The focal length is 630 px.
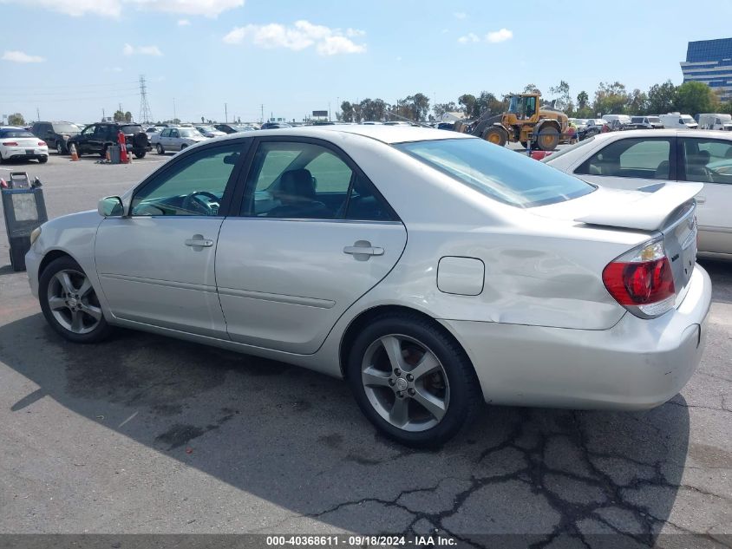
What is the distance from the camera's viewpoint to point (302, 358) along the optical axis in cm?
361

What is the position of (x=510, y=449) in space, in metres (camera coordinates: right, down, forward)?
(0.75, 0.90, 3.24)

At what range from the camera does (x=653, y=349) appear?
267 cm

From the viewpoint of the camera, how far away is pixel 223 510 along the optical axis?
110 inches

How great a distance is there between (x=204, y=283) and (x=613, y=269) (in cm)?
235

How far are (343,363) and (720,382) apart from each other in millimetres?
2454

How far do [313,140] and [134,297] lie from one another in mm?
1697

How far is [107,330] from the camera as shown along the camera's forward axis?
4.69m

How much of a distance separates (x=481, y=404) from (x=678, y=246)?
124cm

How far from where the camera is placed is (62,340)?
492 centimetres

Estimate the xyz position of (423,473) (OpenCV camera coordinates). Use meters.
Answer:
(0.28, 0.96, 3.05)

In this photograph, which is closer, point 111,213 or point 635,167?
point 111,213

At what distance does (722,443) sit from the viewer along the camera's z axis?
3263 millimetres

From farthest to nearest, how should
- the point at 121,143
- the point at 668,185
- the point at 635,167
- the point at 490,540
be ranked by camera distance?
the point at 121,143
the point at 635,167
the point at 668,185
the point at 490,540

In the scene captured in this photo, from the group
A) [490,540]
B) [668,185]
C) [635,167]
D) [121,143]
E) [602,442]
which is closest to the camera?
[490,540]

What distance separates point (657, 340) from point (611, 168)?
172 inches

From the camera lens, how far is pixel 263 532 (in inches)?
104

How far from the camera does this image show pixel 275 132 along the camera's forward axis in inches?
152

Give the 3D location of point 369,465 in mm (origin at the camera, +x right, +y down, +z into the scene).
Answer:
(19, 951, 3133)

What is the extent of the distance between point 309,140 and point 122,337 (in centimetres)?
240

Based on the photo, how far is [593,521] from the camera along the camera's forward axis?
266cm

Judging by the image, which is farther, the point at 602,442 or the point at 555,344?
the point at 602,442

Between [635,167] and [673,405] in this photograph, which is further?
[635,167]
